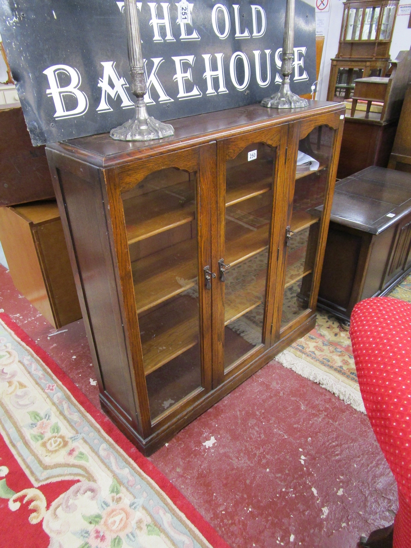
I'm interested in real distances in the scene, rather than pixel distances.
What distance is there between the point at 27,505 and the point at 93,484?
251mm

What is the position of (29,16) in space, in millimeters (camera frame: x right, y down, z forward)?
(-518, -756, 1135)

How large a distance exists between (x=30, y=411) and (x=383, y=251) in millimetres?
2171

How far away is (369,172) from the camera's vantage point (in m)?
2.94

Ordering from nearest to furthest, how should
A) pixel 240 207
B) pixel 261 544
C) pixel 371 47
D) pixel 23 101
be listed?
pixel 23 101 < pixel 261 544 < pixel 240 207 < pixel 371 47

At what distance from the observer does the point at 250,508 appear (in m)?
1.50

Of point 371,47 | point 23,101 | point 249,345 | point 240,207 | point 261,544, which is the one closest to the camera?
point 23,101

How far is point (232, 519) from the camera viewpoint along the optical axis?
4.82 ft

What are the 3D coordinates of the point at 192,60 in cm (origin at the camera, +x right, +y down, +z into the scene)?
(-5, -85, 154)

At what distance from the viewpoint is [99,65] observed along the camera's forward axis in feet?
4.27

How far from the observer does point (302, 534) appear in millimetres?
1429

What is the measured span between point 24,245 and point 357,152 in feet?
9.23

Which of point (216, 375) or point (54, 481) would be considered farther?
point (216, 375)

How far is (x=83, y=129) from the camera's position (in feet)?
4.34

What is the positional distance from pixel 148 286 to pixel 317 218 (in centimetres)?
104

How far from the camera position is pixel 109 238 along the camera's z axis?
3.98 feet

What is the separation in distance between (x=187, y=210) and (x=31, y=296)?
1440 millimetres

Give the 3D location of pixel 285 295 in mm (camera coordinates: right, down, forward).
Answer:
(448, 119, 2176)

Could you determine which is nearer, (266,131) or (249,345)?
(266,131)

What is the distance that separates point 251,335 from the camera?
2.07 m

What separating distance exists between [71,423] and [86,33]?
1.61 metres

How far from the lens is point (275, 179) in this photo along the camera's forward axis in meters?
1.67

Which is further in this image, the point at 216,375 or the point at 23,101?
the point at 216,375
